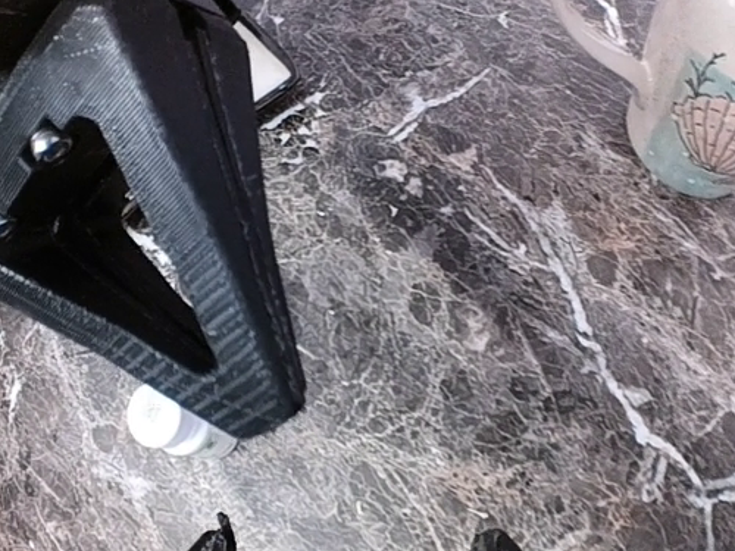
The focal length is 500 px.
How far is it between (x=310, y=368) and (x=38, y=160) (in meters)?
0.167

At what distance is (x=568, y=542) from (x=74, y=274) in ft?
0.662

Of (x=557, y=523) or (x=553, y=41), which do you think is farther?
(x=553, y=41)

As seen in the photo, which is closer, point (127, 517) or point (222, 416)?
point (222, 416)

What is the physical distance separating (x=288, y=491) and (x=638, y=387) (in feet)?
0.524

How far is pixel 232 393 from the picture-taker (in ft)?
0.280

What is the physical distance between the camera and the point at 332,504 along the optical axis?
7.87 inches

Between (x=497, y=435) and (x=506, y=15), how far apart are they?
9.28 inches

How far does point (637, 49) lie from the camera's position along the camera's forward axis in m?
0.248

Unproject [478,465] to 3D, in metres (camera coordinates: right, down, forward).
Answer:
(0.047, 0.078, 0.196)

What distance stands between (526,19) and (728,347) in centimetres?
21.1

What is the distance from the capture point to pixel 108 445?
0.225 meters

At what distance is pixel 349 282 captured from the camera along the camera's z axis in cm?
23.1

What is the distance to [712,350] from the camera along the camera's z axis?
192mm

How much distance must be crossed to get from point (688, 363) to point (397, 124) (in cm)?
18.4

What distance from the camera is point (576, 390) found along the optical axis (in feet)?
0.651

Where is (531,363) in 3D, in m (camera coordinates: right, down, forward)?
(0.070, 0.037, 0.206)

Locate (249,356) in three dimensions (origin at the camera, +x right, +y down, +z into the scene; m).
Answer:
(-0.020, 0.013, 0.082)

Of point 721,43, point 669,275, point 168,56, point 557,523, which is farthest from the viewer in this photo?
point 669,275

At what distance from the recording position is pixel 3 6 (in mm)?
50

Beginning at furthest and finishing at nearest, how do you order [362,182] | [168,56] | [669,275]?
[362,182]
[669,275]
[168,56]

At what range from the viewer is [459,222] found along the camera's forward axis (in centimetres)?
23.2

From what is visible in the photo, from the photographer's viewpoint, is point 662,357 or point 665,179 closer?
point 662,357
